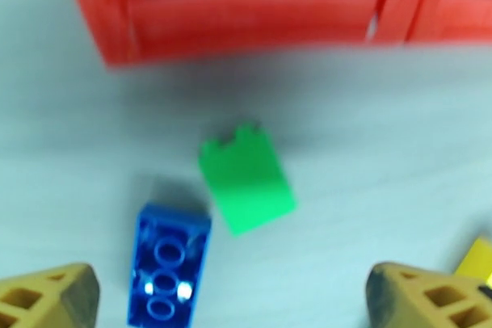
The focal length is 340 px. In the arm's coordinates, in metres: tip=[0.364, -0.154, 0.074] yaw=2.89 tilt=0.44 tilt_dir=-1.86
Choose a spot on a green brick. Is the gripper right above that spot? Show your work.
Green brick: at (246, 178)
Going straight down, the gripper lands at: (228, 232)
Offset right in the image ≈ 0.007 m
Offset up in the image ≈ 0.024 m
Image right, in the arm's axes = (cos(yaw), sin(yaw)) = (cos(2.89), sin(2.89)) = (-0.969, 0.249)
Image up, in the arm's axes = (-sin(yaw), cos(yaw)) = (-0.249, -0.969)
Move = offset right × image right + offset up × image up = 0.007 × (-0.969, 0.249) + 0.024 × (-0.249, -0.969) = (-0.013, -0.022) m
New position = tip + move = (0.364, -0.154) + (-0.013, -0.022) = (0.351, -0.176) m
Length of the move = √((-0.013)² + (-0.022)²) = 0.026 m
Lined up (within 0.02 m)? 0.026 ≥ 0.02, so no
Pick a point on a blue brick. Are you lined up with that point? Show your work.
Blue brick: at (168, 268)
Going straight down, the gripper lands at: (228, 232)
Offset right in the image ≈ -0.027 m
Offset up in the image ≈ -0.017 m
Image right, in the arm's axes = (cos(yaw), sin(yaw)) = (cos(2.89), sin(2.89)) = (-0.969, 0.249)
Image up, in the arm's axes = (-sin(yaw), cos(yaw)) = (-0.249, -0.969)
Move = offset right × image right + offset up × image up = -0.027 × (-0.969, 0.249) + (-0.017) × (-0.249, -0.969) = (0.030, 0.010) m
New position = tip + move = (0.364, -0.154) + (0.030, 0.010) = (0.394, -0.144) m
Length of the move = √(0.030² + 0.010²) = 0.032 m
Lined up (within 0.02 m)? 0.032 ≥ 0.02, so no
